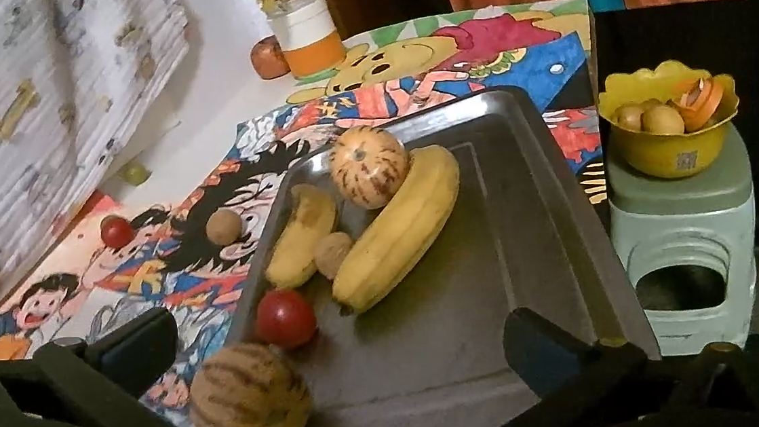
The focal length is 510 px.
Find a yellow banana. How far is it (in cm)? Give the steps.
Location: (393, 244)
Endpoints: (377, 215), (428, 247)
Size in the image = √((428 − 377)² + (247 − 215)²) = 60 px
Actual size ≈ 3.2 cm
Depth = focal length × actual size ÷ size in the image = 510 × 3.2 ÷ 60 = 27.2 cm
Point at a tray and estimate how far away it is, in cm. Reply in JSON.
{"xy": [411, 373], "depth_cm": 21.6}
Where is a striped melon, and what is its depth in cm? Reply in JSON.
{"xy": [249, 400], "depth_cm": 18.5}
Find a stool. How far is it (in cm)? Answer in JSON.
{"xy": [698, 220], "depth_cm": 56.2}
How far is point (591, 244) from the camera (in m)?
0.211
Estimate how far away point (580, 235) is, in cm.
22.1
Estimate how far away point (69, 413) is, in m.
0.063
